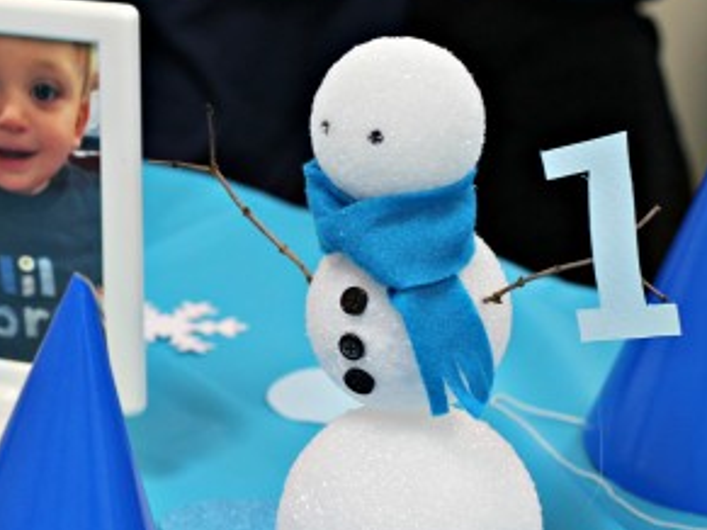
Q: Find the depth of the blue knit scarf. Use m. A rough figure will do.
A: Around 1.3 meters.
Q: Can you tell whether the blue knit scarf is broader than 0.05 meters?
A: Nope.
